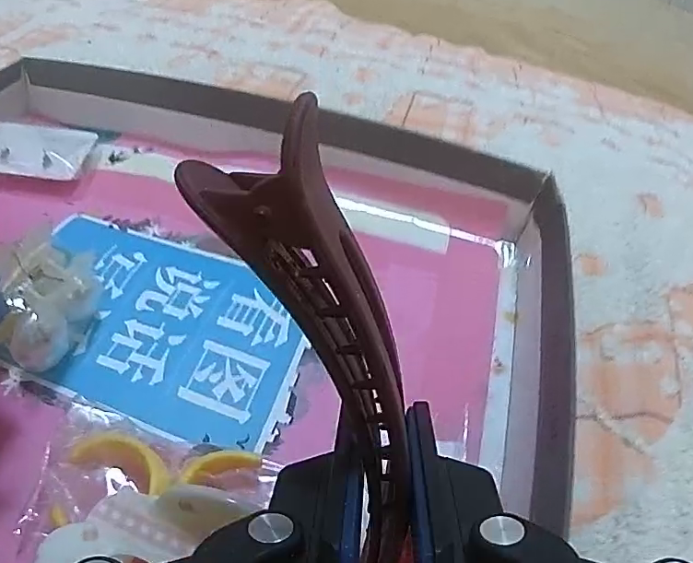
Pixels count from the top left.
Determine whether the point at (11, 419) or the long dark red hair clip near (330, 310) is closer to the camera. the long dark red hair clip near (330, 310)
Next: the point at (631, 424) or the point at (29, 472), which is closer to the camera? the point at (29, 472)
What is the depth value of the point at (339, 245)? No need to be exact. 3 inches
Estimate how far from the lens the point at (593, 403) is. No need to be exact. 7 inches
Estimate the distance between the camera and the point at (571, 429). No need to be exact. 6 inches
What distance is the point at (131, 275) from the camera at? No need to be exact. 8 inches
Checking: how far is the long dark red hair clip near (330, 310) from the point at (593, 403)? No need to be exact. 6 inches
